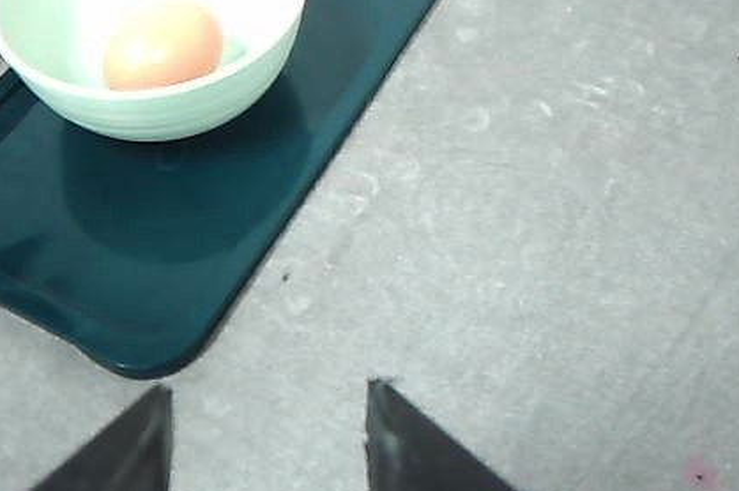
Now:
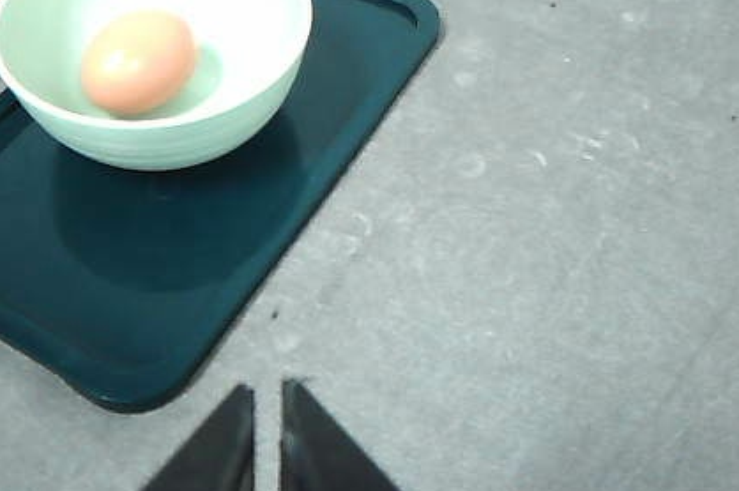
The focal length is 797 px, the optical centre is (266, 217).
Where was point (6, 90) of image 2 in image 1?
[8, 70]
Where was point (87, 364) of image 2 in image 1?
[102, 333]
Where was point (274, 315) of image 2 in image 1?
[285, 277]
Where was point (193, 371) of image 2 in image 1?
[207, 336]
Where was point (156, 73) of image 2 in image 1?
[155, 43]
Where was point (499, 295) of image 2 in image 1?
[508, 247]
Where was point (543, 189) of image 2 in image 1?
[549, 140]
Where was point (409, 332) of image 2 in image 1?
[419, 288]
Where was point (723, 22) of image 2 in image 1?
out of view
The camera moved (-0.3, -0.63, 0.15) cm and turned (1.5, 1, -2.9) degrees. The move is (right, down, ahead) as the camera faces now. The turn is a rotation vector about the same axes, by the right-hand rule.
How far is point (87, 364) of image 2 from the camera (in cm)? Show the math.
Match in image 1: (102, 333)
Lens distortion: small
Corrected for the turn = (102, 333) rotated by (-1.5, -1, 2.9) degrees = (81, 346)
Disparity in y = 346 - 364 = -18 px
Pixels from centre = 346 - 217 = 129 px
Depth = (focal length * move down - pixels from centre * move ahead) / disparity = (797 * (-0.63) - 129 * 0.15) / (-18) = (-502.11 - 19.35) / (-18) = -521.46 / (-18) = 29.0 cm
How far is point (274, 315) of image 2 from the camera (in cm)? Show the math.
Match in image 1: (285, 277)
Lens distortion: small
Corrected for the turn = (285, 277) rotated by (-1.5, -1, 2.9) degrees = (268, 299)
Disparity in y = 299 - 315 = -16 px
Pixels from centre = 299 - 217 = 82 px
Depth = (focal length * move down - pixels from centre * move ahead) / disparity = (797 * (-0.63) - 82 * 0.15) / (-16) = (-502.11 - 12.3) / (-16) = -514.41 / (-16) = 32.2 cm
